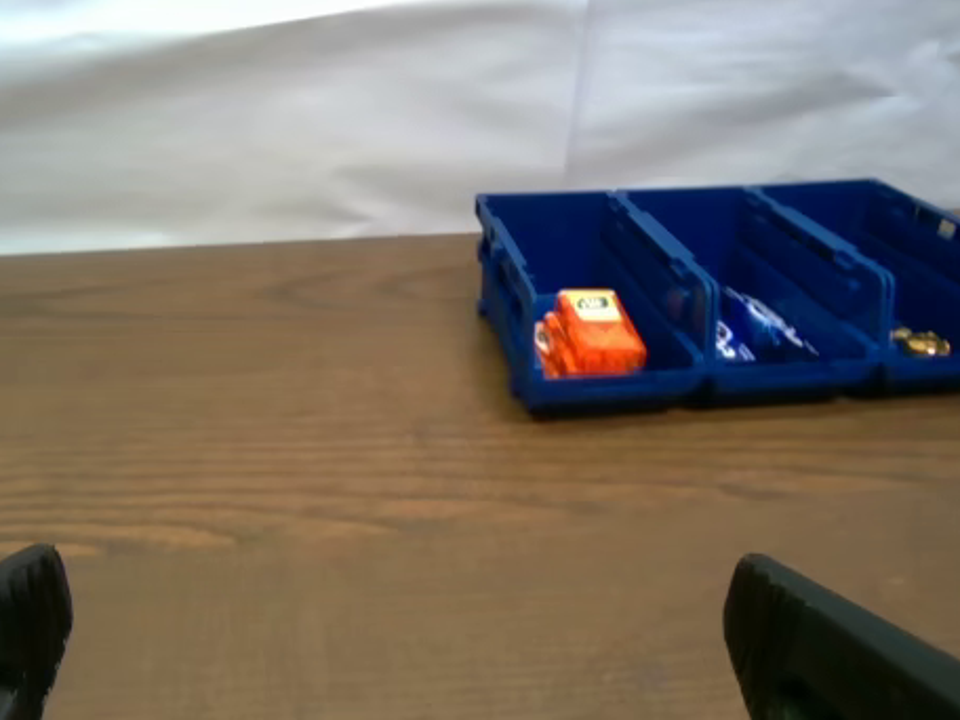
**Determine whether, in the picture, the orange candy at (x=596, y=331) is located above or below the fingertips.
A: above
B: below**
A

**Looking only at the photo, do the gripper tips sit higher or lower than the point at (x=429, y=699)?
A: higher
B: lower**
A

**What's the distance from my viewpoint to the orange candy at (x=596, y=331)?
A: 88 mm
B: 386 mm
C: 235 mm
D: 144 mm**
B

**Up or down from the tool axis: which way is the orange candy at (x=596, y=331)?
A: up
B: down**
B

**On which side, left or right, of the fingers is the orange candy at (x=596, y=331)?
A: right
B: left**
A

